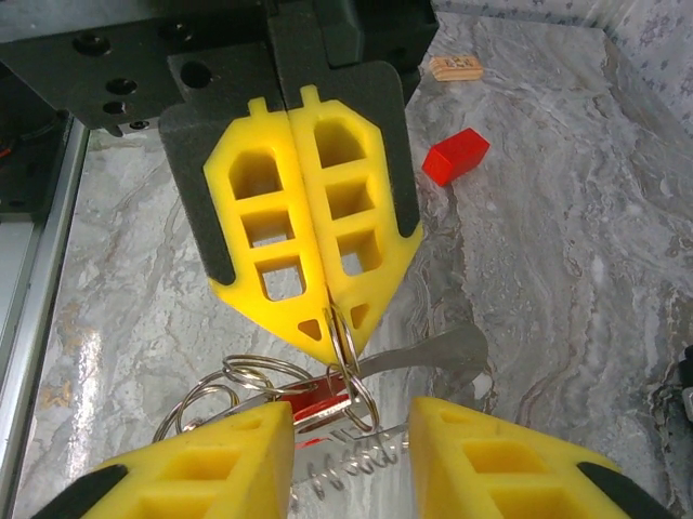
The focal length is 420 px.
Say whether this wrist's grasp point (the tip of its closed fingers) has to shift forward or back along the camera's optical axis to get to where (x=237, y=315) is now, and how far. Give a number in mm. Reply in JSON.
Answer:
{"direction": "forward", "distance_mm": 211}

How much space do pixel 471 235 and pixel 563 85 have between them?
12.72 inches

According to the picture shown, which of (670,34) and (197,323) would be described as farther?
(670,34)

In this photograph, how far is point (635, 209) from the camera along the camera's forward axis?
0.45 metres

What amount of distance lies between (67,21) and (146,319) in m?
0.24

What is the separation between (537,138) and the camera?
485mm

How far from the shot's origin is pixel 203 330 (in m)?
0.29

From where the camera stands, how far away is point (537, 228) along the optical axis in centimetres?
40.8

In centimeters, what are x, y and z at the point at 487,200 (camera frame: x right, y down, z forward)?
(13.7, -5.8, 41.5)

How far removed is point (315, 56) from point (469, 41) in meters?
0.57

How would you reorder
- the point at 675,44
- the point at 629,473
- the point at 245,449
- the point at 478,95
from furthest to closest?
the point at 675,44
the point at 478,95
the point at 629,473
the point at 245,449

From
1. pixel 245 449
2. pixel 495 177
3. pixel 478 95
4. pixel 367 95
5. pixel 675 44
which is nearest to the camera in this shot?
pixel 245 449

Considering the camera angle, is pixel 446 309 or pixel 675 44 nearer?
pixel 446 309

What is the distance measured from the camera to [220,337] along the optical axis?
0.963ft

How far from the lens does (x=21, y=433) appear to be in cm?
24.3

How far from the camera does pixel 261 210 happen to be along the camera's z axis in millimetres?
92

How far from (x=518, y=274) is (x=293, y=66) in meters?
0.33

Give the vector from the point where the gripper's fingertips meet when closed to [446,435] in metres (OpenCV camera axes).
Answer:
(0.016, -0.005, -0.021)

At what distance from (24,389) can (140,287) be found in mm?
90

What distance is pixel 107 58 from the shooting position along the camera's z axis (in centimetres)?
8.8

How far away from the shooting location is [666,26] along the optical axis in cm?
61.3

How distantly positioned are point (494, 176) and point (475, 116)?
0.10 meters

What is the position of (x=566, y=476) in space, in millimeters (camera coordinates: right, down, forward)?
(31, 31, 60)

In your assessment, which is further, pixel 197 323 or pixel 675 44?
pixel 675 44

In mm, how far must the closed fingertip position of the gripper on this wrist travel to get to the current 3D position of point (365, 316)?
24

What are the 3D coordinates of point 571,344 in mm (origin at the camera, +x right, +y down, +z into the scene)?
(183, 69, 344)

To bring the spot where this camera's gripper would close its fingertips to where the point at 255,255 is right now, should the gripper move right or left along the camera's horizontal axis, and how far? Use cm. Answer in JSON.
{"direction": "left", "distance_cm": 2.2}
